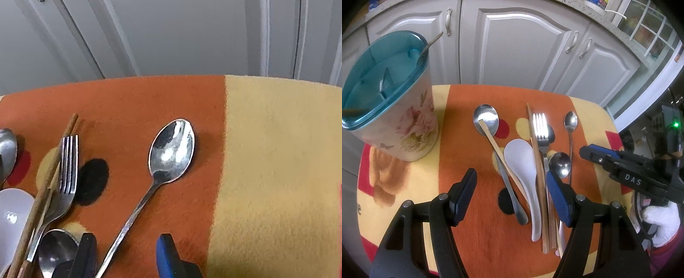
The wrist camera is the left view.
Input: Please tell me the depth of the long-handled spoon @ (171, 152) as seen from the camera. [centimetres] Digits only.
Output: 16.5
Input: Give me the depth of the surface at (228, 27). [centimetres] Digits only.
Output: 44.4
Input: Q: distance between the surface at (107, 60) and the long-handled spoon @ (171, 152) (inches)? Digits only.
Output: 18.6
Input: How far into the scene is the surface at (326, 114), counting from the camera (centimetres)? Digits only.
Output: 17.2
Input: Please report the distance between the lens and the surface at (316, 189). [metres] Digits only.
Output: 0.143
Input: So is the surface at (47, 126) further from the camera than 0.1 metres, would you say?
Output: Yep
